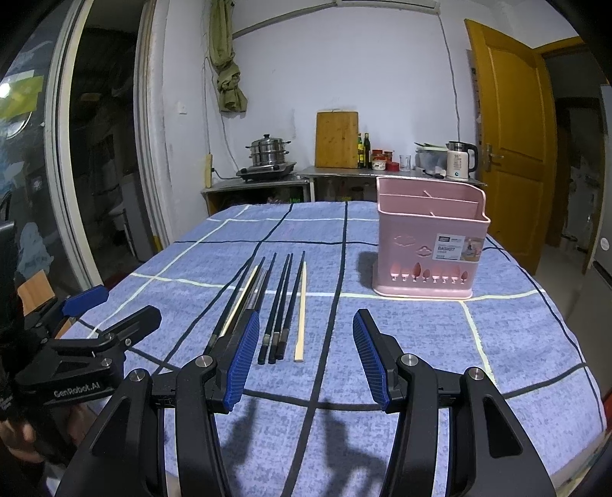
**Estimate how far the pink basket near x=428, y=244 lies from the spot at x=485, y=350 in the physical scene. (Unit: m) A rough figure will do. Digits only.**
0.14

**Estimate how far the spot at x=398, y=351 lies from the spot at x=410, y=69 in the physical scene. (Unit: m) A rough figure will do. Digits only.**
1.97

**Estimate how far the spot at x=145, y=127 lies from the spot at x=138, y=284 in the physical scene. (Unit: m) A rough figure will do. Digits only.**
1.21

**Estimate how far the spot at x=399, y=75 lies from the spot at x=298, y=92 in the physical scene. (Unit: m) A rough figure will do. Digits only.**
0.79

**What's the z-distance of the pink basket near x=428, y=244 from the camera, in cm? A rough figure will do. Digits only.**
25

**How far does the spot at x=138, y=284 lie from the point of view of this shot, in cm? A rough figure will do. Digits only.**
35

